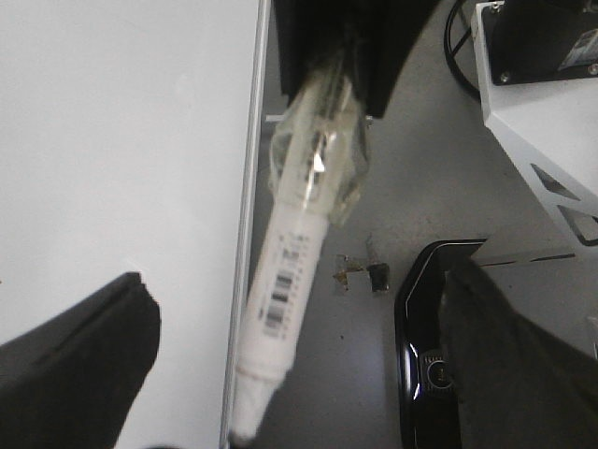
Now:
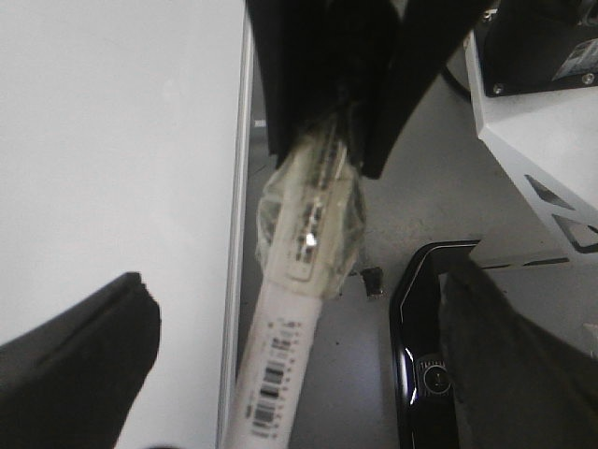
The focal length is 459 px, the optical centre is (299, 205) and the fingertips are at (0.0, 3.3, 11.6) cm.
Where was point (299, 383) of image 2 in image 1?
[305, 297]
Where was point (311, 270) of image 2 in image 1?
[318, 191]
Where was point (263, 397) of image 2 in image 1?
[274, 300]
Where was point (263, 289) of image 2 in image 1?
[274, 212]
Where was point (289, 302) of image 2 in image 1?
[298, 219]
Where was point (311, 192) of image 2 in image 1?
[319, 121]
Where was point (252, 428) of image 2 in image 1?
[264, 328]
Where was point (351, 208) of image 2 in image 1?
[356, 142]
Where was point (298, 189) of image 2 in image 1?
[307, 119]
